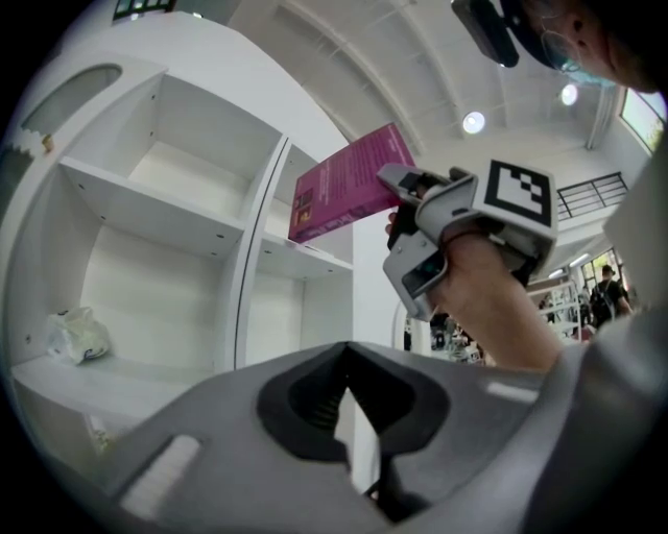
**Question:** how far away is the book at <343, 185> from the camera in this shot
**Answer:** 8.7 inches.

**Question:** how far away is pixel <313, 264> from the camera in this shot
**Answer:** 16.3 inches.

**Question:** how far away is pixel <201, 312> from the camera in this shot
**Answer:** 13.4 inches.

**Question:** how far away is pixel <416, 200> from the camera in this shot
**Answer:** 5.4 inches.

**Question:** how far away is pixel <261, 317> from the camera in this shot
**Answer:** 17.8 inches.

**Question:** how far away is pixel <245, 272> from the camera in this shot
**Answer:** 9.6 inches.

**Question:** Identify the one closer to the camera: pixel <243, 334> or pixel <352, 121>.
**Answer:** Pixel <243, 334>.

